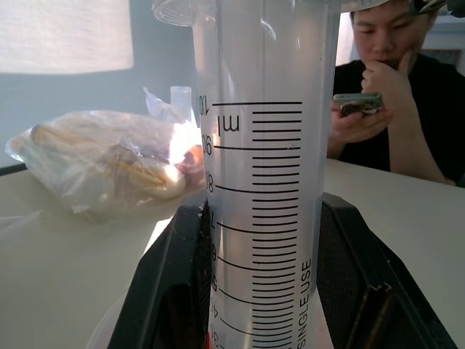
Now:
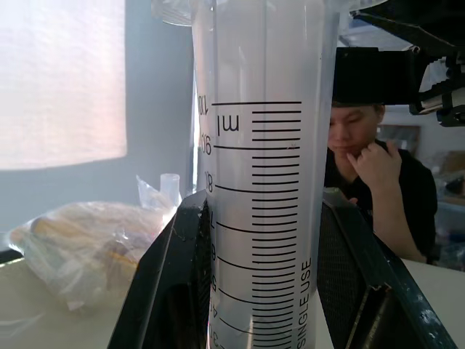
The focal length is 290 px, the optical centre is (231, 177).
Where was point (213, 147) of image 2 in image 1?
moved
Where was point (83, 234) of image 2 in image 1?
[86, 140]
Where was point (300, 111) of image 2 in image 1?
moved
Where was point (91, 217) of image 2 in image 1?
[95, 124]
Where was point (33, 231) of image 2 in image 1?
[33, 138]
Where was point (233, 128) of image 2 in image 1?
moved
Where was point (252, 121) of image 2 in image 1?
moved
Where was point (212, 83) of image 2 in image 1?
moved
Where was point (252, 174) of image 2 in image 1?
moved
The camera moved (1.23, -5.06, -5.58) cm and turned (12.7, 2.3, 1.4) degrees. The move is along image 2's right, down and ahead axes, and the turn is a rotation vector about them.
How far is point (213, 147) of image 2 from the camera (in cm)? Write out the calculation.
Match in image 1: it moved, so can't triangulate
Depth by eye: about 7.6 cm
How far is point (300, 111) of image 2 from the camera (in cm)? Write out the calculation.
Match in image 1: it moved, so can't triangulate
Depth by eye: about 6.8 cm
